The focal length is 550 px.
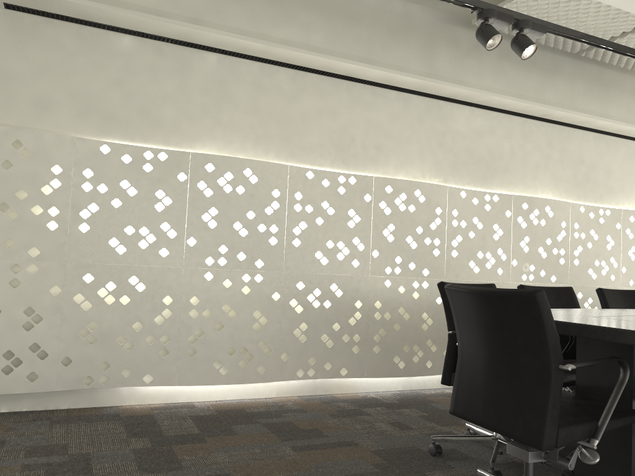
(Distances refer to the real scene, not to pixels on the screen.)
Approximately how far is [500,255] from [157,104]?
2.56 m

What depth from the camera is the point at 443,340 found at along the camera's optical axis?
3.77 meters

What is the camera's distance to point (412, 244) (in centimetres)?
377

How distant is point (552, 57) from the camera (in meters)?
4.38

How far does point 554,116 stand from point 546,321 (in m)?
3.08

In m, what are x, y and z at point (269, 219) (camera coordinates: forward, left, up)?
(3.28, 0.29, 0.11)

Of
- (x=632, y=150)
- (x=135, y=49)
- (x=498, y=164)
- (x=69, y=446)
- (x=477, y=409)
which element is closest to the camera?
(x=477, y=409)

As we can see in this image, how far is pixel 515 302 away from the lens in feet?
5.21

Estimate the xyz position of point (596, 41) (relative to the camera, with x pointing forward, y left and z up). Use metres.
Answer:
(2.95, -1.50, 1.06)

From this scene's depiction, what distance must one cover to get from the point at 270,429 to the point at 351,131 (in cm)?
193

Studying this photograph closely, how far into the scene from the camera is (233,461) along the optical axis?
2197mm

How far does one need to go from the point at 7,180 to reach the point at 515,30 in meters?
2.62

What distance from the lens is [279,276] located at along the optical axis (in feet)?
10.8

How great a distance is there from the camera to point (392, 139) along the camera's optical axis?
12.2 feet

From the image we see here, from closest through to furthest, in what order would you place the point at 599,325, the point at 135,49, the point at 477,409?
the point at 599,325 < the point at 477,409 < the point at 135,49

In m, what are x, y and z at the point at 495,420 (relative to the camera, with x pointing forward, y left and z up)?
(1.68, -0.54, -0.56)

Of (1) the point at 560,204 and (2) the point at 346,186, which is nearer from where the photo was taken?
(2) the point at 346,186

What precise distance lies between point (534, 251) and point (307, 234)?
1883mm

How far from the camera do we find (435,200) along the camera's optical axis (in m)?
3.78

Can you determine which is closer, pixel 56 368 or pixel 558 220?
pixel 56 368

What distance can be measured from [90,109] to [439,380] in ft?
9.19

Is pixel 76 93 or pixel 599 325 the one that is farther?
pixel 76 93

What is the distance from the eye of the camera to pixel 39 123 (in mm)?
2839
